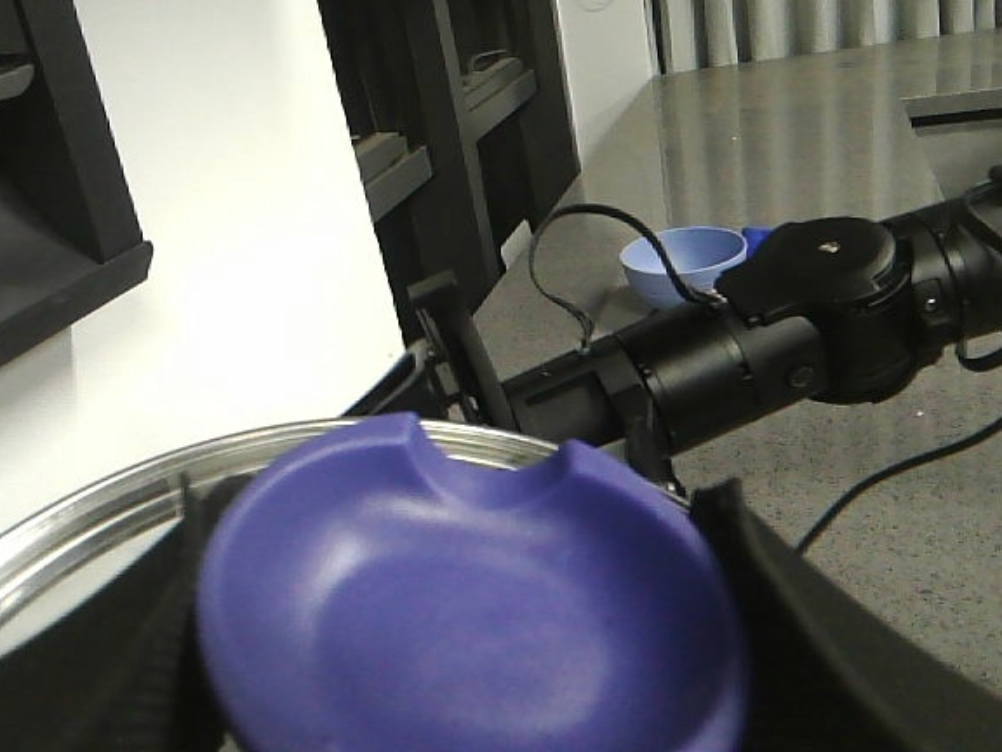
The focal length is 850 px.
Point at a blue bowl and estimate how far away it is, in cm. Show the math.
Position in the image: (402, 596)
Endpoints: (200, 583), (722, 583)
Apparent size = 722 - 200 = 522 px
Real size ~ 5.2 cm
Depth = focal length * real size / apparent size = 850 * 5.2 / 522 = 8.5 cm
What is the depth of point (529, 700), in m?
0.082
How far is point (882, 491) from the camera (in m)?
0.664
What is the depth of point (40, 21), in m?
0.418
